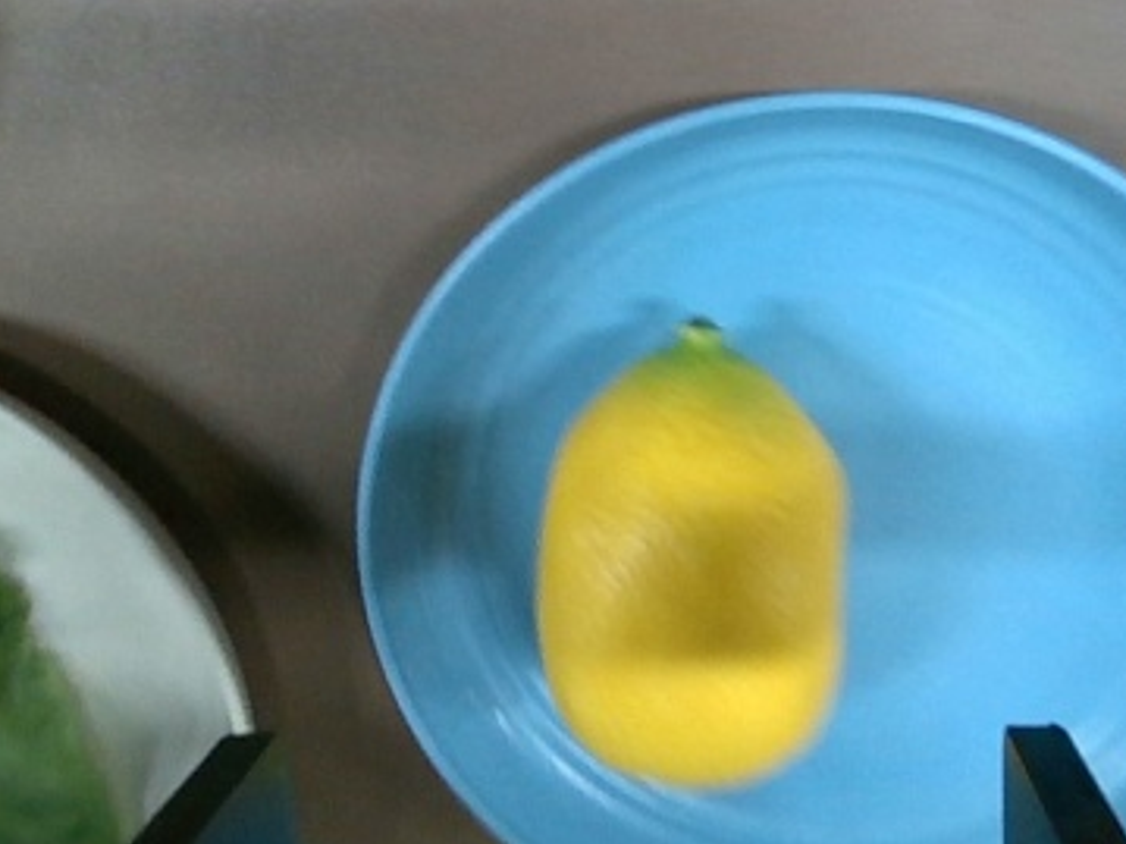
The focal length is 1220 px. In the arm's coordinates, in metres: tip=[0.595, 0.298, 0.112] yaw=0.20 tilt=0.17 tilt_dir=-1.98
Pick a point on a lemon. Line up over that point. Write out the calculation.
Lemon: pixel (694, 569)
Where the gripper would land: (691, 579)
Error right in the picture ≈ 0.000 m
Error up in the picture ≈ 0.001 m
Picture right, in the arm's axes = (cos(yaw), sin(yaw)) = (cos(0.20), sin(0.20)) = (0.980, 0.199)
Picture up, in the arm's axes = (-sin(yaw), cos(yaw)) = (-0.199, 0.980)
Move = error right * picture right + error up * picture up = 0.000 * (0.980, 0.199) + 0.001 * (-0.199, 0.980) = (0.000, 0.001) m
Target = tip + move = (0.595, 0.298) + (0.000, 0.001) = (0.595, 0.299) m
Length of the move = sqrt(0.000^2 + 0.001^2) = 0.001 m
Lined up already (within 0.02 m)? 0.001 < 0.02, so yes
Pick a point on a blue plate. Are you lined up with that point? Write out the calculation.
Blue plate: pixel (1083, 456)
Where the gripper would land: (691, 579)
Error right in the picture ≈ 0.075 m
Error up in the picture ≈ 0.004 m
Picture right, in the arm's axes = (cos(yaw), sin(yaw)) = (cos(0.20), sin(0.20)) = (0.980, 0.199)
Picture up, in the arm's axes = (-sin(yaw), cos(yaw)) = (-0.199, 0.980)
Move = error right * picture right + error up * picture up = 0.075 * (0.980, 0.199) + 0.004 * (-0.199, 0.980) = (0.073, 0.019) m
Target = tip + move = (0.595, 0.298) + (0.073, 0.019) = (0.668, 0.317) m
Length of the move = sqrt(0.073^2 + 0.019^2) = 0.075 m
Lined up (within 0.02 m)? 0.075 >= 0.02, so no
